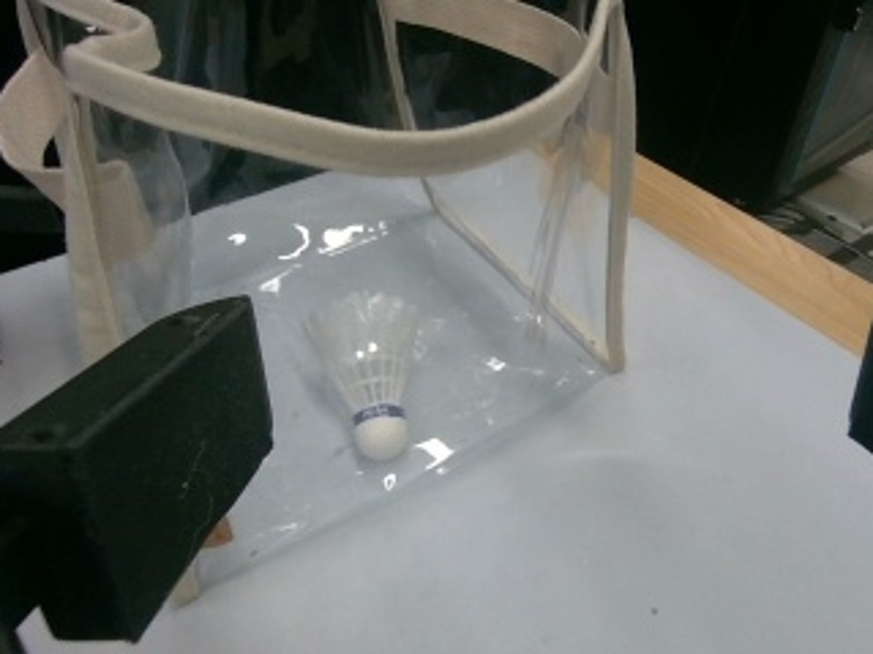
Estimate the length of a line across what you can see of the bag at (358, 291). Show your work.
Physical span ~ 22.4 cm
Opposite edges: (75, 291), (620, 291)
Span in the image = 620 - 75 = 545 px
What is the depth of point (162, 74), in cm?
29.6
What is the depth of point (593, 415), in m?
0.32
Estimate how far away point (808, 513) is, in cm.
28.1
